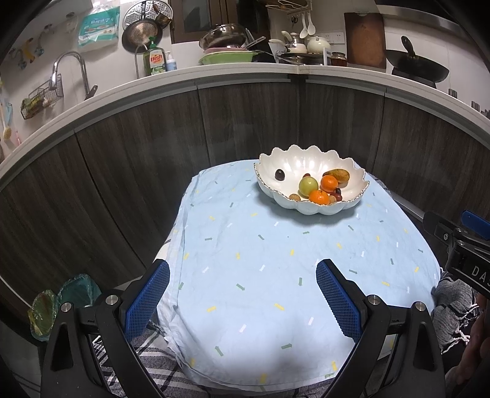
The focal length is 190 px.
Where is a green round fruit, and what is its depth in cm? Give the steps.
Position in the image: (308, 184)
Edges: (299, 192), (315, 179)
Size in pixels = √((315 − 299)² + (192 − 179)²) = 21 px
Actual size ≈ 4.8 cm
Distance from the camera = focal length × actual size ÷ size in pixels = 190 × 4.8 ÷ 21 = 43.4 cm
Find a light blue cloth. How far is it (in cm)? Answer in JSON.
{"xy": [245, 315], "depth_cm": 24.0}
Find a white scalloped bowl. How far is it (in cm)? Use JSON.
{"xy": [296, 162], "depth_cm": 53.6}
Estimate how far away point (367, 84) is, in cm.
41.6
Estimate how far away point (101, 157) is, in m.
0.433
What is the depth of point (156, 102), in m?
0.448
